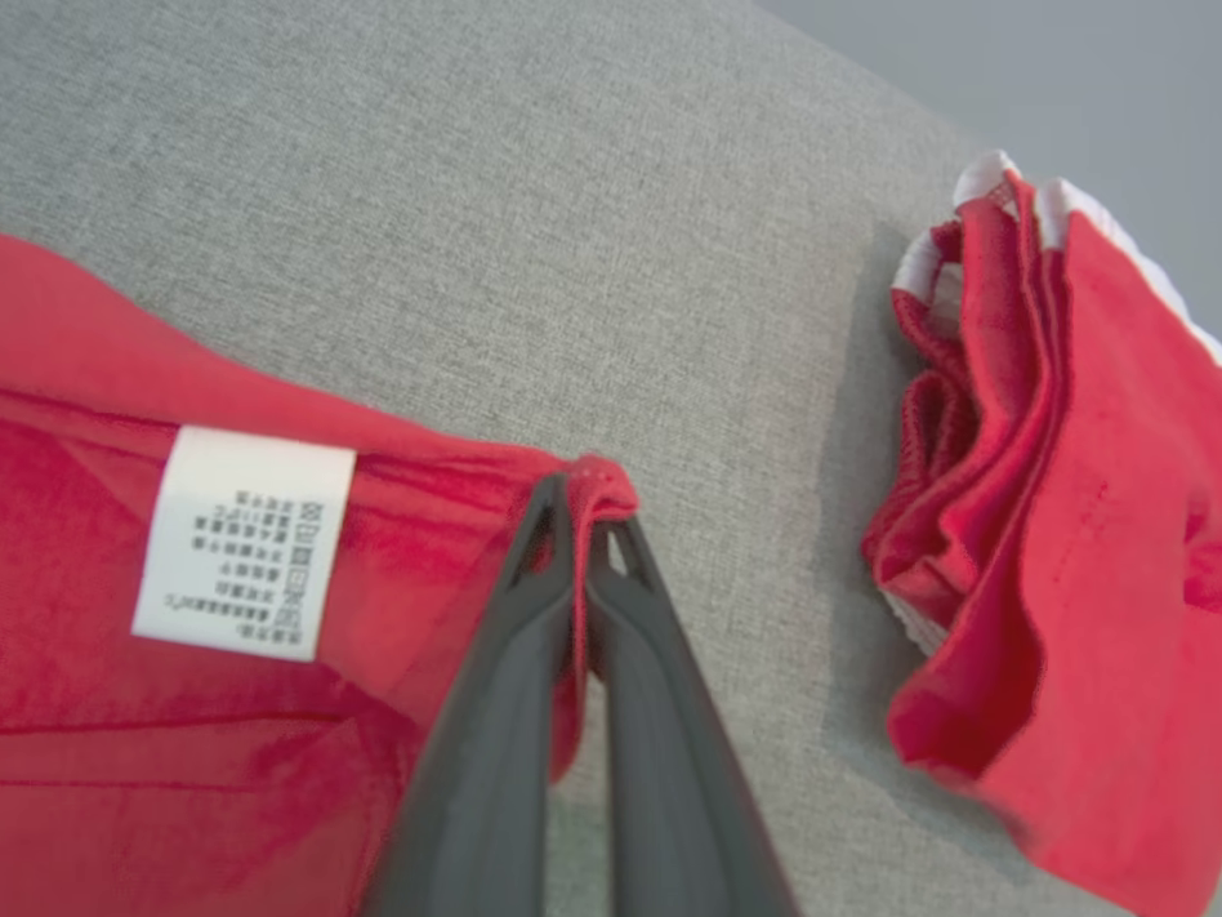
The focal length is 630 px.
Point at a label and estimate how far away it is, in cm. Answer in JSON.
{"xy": [246, 542], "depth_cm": 8.9}
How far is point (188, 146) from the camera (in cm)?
13.8
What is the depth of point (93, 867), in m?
0.092
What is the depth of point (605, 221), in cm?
17.2
